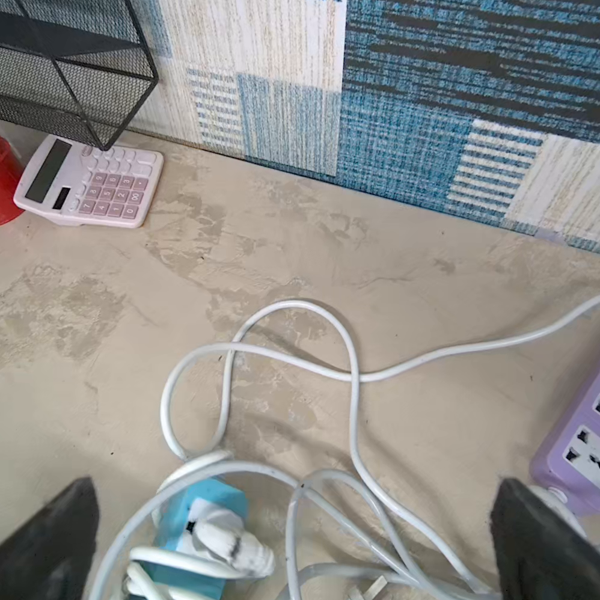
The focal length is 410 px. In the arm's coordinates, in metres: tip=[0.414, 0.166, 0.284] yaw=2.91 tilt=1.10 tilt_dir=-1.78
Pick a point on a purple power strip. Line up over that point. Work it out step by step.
Purple power strip: at (589, 453)
Spot straight below the gripper: (313, 572)
Gap right in the picture ≈ 0.217 m
Gap up in the picture ≈ 0.072 m
Picture right, in the arm's axes = (cos(yaw), sin(yaw)) = (cos(2.91), sin(2.91)) = (-0.973, 0.230)
Picture up, in the arm's axes = (-sin(yaw), cos(yaw)) = (-0.230, -0.973)
Move = gap right × picture right + gap up × picture up = 0.217 × (-0.973, 0.230) + 0.072 × (-0.230, -0.973) = (-0.228, -0.020) m
Target = tip + move = (0.414, 0.166) + (-0.228, -0.020) = (0.186, 0.146) m
Distance to move = √((-0.228)² + (-0.020)²) = 0.229 m
Lined up already (within 0.02 m)? 0.229 ≥ 0.02, so no
